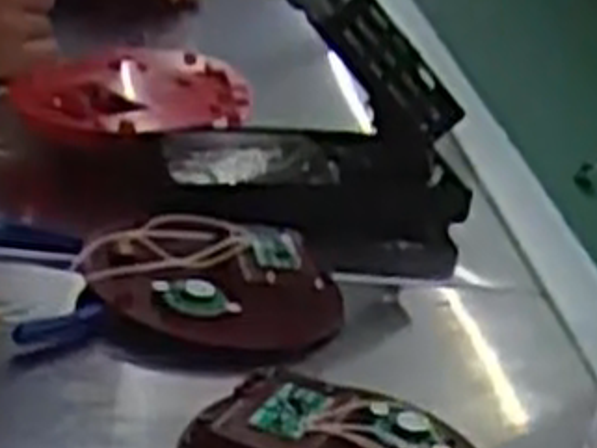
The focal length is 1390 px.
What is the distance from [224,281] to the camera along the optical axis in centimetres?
62.6

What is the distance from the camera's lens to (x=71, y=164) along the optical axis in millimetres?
749

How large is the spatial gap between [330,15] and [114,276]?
7.25 inches

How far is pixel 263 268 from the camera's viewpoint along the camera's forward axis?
24.97 inches

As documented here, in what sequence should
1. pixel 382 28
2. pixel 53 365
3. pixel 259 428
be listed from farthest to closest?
pixel 382 28 > pixel 53 365 > pixel 259 428

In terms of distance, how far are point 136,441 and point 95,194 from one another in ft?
0.778

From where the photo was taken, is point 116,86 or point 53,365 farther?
point 116,86

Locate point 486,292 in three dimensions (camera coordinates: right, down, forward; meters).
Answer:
(0.097, 0.035, 0.714)

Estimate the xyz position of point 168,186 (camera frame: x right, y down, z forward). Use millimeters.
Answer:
(-68, -19, 725)

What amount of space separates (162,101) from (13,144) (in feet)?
0.290

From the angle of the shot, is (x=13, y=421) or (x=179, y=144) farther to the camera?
(x=179, y=144)

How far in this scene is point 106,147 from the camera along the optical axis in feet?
2.364

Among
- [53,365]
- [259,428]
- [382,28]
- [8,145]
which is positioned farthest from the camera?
[8,145]

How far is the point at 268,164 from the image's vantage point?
2.563 ft

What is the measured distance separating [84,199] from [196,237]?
13.5 cm

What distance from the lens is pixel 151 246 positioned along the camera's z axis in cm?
63.9

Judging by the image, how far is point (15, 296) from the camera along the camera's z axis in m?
0.674

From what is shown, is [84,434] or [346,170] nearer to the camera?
[84,434]

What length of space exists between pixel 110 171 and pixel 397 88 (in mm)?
159

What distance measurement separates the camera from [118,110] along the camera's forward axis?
784 mm

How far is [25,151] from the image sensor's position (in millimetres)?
768

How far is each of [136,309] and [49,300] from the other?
0.226 ft

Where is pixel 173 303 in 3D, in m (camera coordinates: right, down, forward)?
(-0.056, 0.036, 0.617)
